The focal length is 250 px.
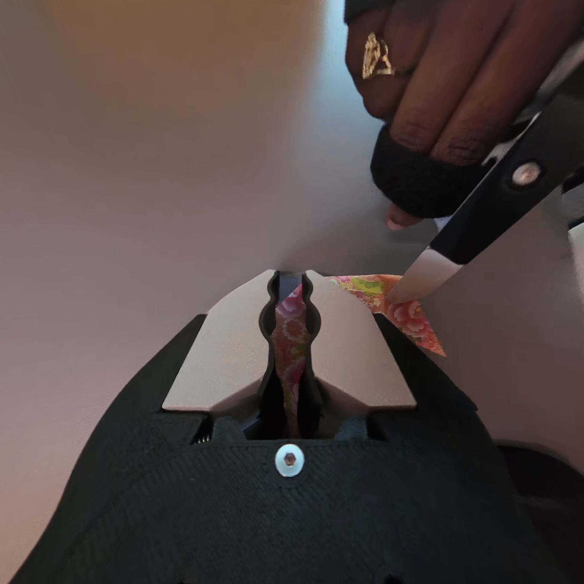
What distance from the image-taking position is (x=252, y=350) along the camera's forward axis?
79mm

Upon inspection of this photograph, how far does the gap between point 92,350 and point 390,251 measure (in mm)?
181

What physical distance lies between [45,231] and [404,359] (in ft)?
0.611

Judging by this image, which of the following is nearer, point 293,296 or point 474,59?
point 474,59

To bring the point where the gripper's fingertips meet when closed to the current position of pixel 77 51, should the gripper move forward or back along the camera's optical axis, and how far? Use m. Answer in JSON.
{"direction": "forward", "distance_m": 0.025}

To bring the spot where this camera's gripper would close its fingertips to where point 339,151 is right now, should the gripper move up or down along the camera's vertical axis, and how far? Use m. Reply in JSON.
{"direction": "up", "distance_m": 0.095}

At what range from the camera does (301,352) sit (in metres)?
0.138

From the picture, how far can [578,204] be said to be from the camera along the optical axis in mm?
218

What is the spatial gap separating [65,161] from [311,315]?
173 millimetres

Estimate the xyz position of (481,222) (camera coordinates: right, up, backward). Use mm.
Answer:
(65, 24, -84)

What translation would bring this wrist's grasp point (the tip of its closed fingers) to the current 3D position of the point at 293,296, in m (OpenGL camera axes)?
(0.001, -0.013, -0.003)

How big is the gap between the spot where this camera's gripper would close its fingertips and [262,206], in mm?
53

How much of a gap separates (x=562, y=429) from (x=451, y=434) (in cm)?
17.1

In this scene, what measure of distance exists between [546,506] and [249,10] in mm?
389

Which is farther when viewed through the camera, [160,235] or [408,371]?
[160,235]

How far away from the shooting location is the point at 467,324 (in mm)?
162

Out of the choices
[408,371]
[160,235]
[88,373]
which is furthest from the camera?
[160,235]

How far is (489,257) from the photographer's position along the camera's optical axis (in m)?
0.180

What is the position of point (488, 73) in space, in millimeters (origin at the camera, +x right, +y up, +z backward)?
(60, 66, -75)

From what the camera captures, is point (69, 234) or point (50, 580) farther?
point (69, 234)

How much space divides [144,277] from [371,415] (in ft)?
0.432

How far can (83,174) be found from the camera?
0.146 m

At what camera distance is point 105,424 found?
59 mm

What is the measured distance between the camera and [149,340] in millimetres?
127

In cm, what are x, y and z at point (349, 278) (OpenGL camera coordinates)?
(3.7, 0.9, -15.4)

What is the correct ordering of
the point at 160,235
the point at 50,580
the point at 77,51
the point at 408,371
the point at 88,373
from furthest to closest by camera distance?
1. the point at 77,51
2. the point at 160,235
3. the point at 88,373
4. the point at 408,371
5. the point at 50,580

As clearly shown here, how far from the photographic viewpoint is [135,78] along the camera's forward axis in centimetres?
17.1
